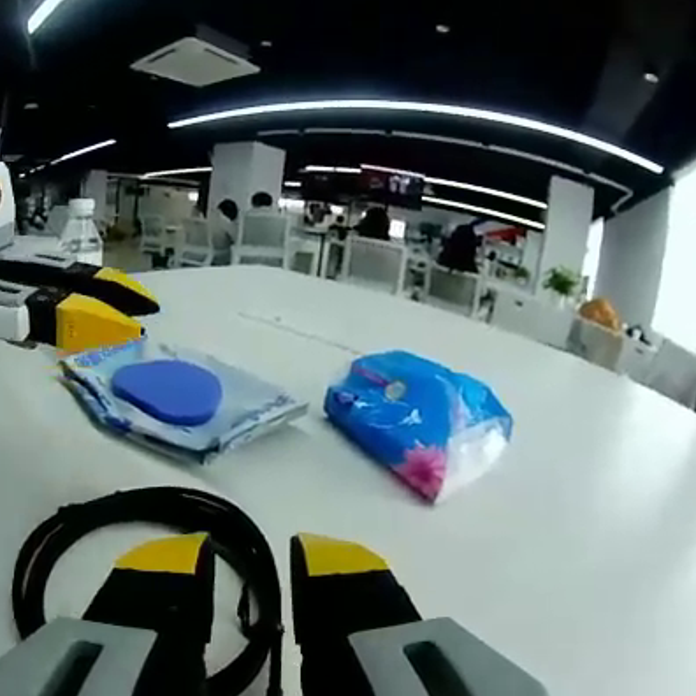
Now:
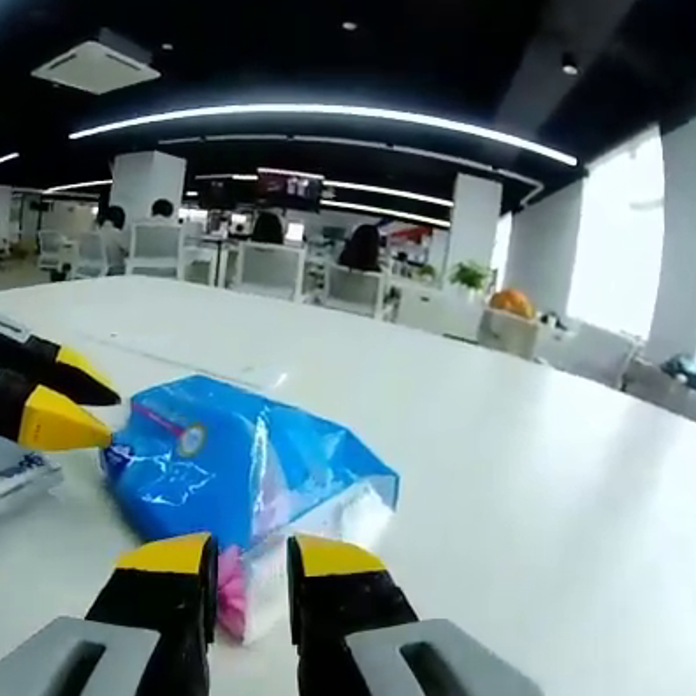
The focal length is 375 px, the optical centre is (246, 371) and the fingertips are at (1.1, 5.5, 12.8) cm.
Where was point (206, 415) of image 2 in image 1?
[406, 374]
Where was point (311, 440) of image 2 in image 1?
[470, 392]
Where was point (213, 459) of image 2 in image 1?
[416, 399]
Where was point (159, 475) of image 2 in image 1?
[379, 409]
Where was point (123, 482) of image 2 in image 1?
[352, 414]
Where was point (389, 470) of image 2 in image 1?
[508, 414]
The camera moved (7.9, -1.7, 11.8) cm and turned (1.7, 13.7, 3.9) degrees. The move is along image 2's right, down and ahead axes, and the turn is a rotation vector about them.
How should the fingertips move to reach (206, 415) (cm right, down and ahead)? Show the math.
In image 1: (406, 374)
Lens distortion: too large to triangulate
Depth by eye ≈ 18.1 cm
Right of the camera = (x - centre x) · depth / focal length = (206 - 246) · 18.1 / 375 = -1.9 cm
Down from the camera = (y - centre y) · depth / focal length = (415 - 371) · 18.1 / 375 = 2.1 cm
From the fingertips = (right, down, depth) - fingertips = (-1.9, 2.1, 18.1) - (1.1, 5.5, 12.8) = (-3.0, -3.4, 5.3) cm
Between the fingers? no
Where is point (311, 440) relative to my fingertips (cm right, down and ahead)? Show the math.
In image 1: (470, 392)
Lens distortion: too large to triangulate
Depth by eye ≈ 16.2 cm
Right of the camera = (x - centre x) · depth / focal length = (311 - 246) · 16.2 / 375 = 2.8 cm
Down from the camera = (y - centre y) · depth / focal length = (440 - 371) · 16.2 / 375 = 3.0 cm
From the fingertips = (right, down, depth) - fingertips = (2.8, 3.0, 16.2) - (1.1, 5.5, 12.8) = (1.7, -2.5, 3.4) cm
Between the fingers? no
